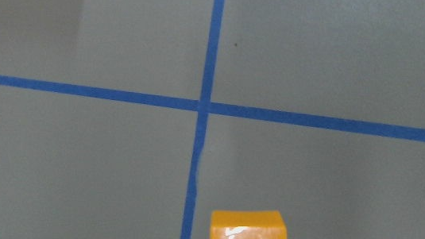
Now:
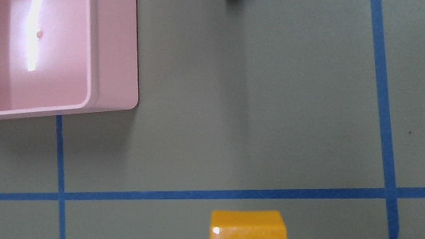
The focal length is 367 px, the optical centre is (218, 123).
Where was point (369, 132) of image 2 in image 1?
[198, 40]
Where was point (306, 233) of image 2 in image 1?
[115, 137]
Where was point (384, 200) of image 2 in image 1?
[195, 113]
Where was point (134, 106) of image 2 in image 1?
out of view
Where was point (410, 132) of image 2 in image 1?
[236, 45]
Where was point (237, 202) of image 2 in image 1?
[54, 95]
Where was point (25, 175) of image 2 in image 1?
out of view
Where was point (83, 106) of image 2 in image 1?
out of view
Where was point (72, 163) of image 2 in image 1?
out of view
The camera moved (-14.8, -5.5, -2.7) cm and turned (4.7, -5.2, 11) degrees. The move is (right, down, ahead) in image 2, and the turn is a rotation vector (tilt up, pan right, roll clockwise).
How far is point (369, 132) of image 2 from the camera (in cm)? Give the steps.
Same point in image 1: (198, 40)
Lens distortion: small
With the camera's turn undone = (198, 40) rotated by (-4.7, 5.2, -11) degrees = (219, 73)
Shift in x = 219 − 369 = -150 px
Pixels from centre = 219 − 218 = 1 px
Depth = (focal length × move right − pixels from centre × move ahead) ÷ shift = (367 × (-14.8) − 1 × (-2.7)) ÷ (-150) = (-5431.6 − (-2.7)) ÷ (-150) = -5428.9 ÷ (-150) = 36.2 cm
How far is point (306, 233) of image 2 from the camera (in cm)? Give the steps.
Same point in image 1: (115, 137)
Lens distortion: small
With the camera's turn undone = (115, 137) rotated by (-4.7, 5.2, -11) degrees = (157, 183)
Shift in x = 157 − 306 = -149 px
Pixels from centre = 157 − 218 = -61 px
Depth = (focal length × move right − pixels from centre × move ahead) ÷ shift = (367 × (-14.8) − (-61) × (-2.7)) ÷ (-149) = (-5431.6 − 164.7) ÷ (-149) = -5596.3 ÷ (-149) = 37.6 cm
